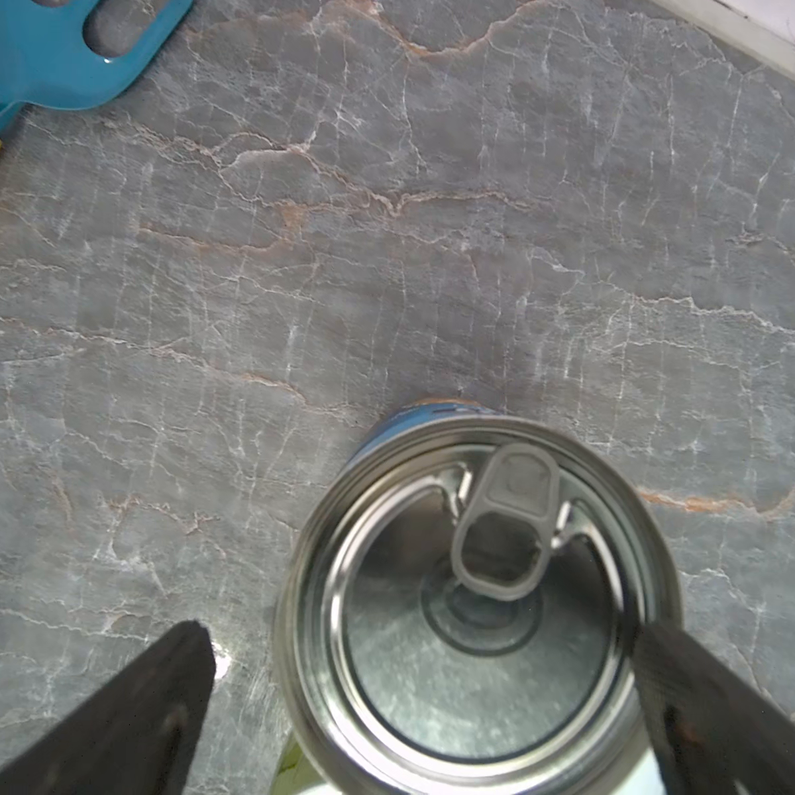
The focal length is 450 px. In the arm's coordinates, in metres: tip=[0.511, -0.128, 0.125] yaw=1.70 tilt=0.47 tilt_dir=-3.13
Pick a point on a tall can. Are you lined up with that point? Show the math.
Tall can: at (483, 572)
Where the gripper would land: (416, 643)
Offset right in the picture ~ 0.015 m
Offset up in the picture ~ 0.014 m
Picture right, in the arm's axes = (cos(yaw), sin(yaw)) = (cos(1.70), sin(1.70)) = (-0.129, 0.992)
Picture up, in the arm's axes = (-sin(yaw), cos(yaw)) = (-0.992, -0.129)
Move = offset right * picture right + offset up * picture up = 0.015 * (-0.129, 0.992) + 0.014 * (-0.992, -0.129) = (-0.016, 0.013) m
Goal = tip + move = (0.511, -0.128) + (-0.016, 0.013) = (0.495, -0.115) m
Length of the move = sqrt((-0.016)**2 + 0.013**2) = 0.021 m
Lined up (within 0.02 m)? 0.021 >= 0.02, so no
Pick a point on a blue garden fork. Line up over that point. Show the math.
Blue garden fork: at (37, 61)
Where the gripper would land: (416, 643)
Offset right in the picture ~ -0.153 m
Offset up in the picture ~ 0.181 m
Picture right, in the arm's axes = (cos(yaw), sin(yaw)) = (cos(1.70), sin(1.70)) = (-0.129, 0.992)
Picture up, in the arm's axes = (-sin(yaw), cos(yaw)) = (-0.992, -0.129)
Move = offset right * picture right + offset up * picture up = -0.153 * (-0.129, 0.992) + 0.181 * (-0.992, -0.129) = (-0.160, -0.175) m
Goal = tip + move = (0.511, -0.128) + (-0.160, -0.175) = (0.351, -0.303) m
Length of the move = sqrt((-0.160)**2 + (-0.175)**2) = 0.237 m
Lined up already (within 0.02 m)? 0.237 >= 0.02, so no
